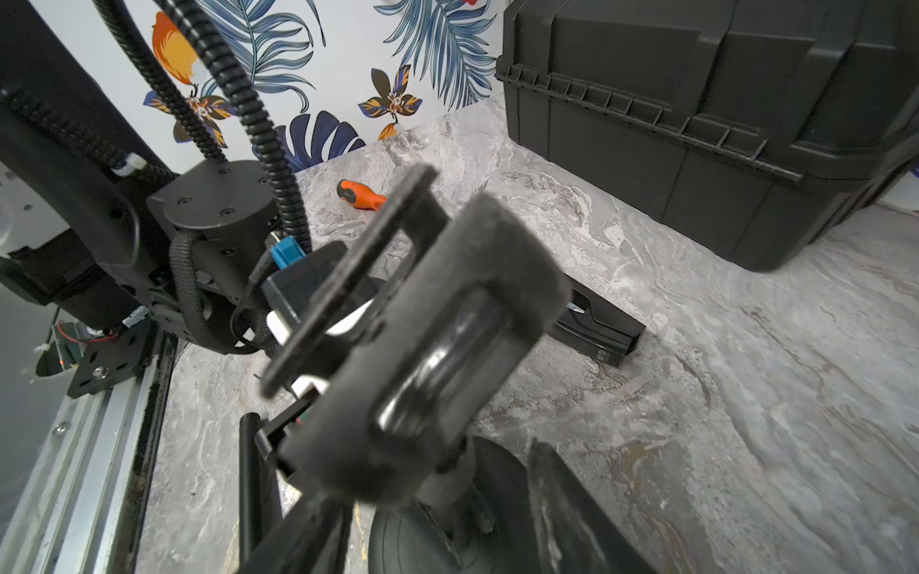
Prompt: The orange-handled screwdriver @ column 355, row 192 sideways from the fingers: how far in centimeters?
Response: 13.5 centimeters left.

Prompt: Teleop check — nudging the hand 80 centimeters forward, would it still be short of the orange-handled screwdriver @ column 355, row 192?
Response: Nope.

